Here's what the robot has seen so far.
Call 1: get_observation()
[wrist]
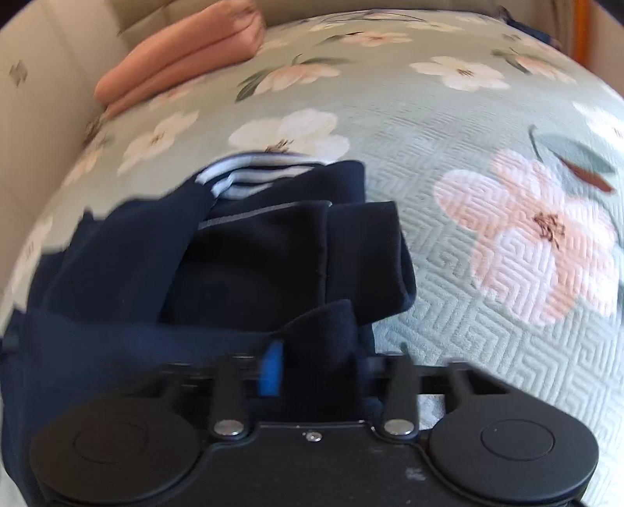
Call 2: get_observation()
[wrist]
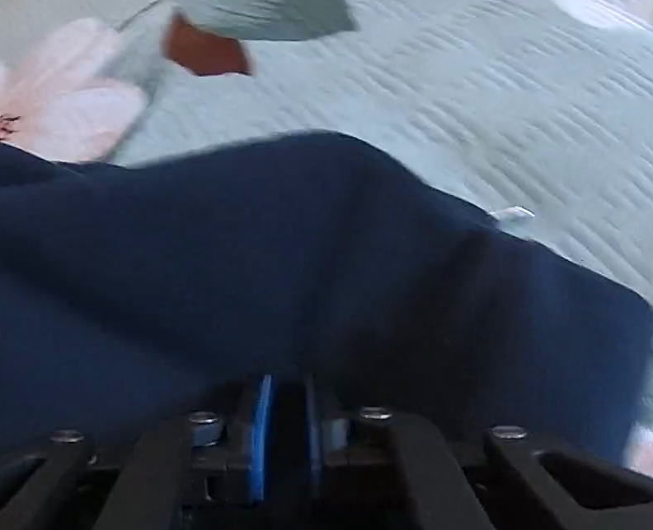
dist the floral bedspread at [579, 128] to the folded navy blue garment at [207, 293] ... 19 centimetres
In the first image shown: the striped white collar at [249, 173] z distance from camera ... 27 centimetres
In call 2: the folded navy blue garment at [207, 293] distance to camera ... 15 centimetres
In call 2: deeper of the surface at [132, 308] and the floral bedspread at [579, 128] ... The floral bedspread at [579, 128]
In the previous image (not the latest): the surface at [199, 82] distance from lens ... 66 centimetres
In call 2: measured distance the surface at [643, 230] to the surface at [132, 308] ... 19 centimetres
